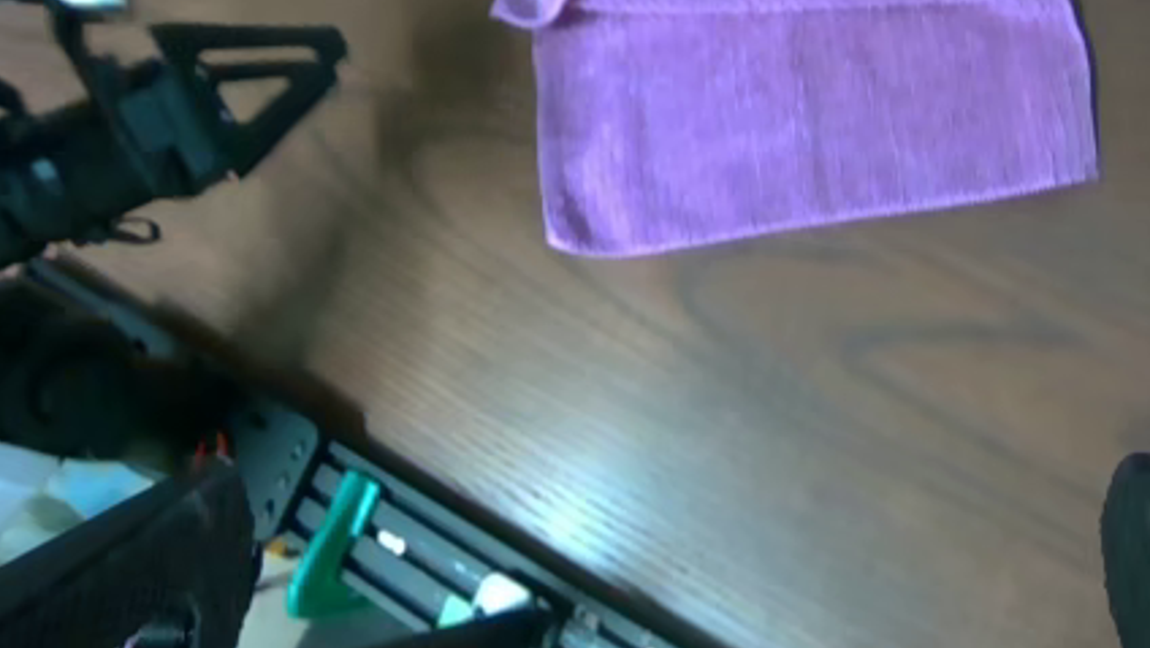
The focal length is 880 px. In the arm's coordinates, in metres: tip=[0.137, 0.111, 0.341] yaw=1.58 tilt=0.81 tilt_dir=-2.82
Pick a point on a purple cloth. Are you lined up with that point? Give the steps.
Purple cloth: at (815, 55)
Going straight down, the gripper lands at: (903, 511)
Error right in the picture ≈ -0.028 m
Error up in the picture ≈ 0.240 m
Picture right, in the arm's axes = (cos(yaw), sin(yaw)) = (cos(1.58), sin(1.58)) = (-0.009, 1.000)
Picture up, in the arm's axes = (-sin(yaw), cos(yaw)) = (-1.000, -0.009)
Move = error right · picture right + error up · picture up = -0.028 · (-0.009, 1.000) + 0.240 · (-1.000, -0.009) = (-0.240, -0.030) m
New position = tip + move = (0.137, 0.111) + (-0.240, -0.030) = (-0.103, 0.081) m
Length of the move = √((-0.240)² + (-0.030)²) = 0.242 m
Lined up (within 0.02 m)? 0.242 ≥ 0.02, so no
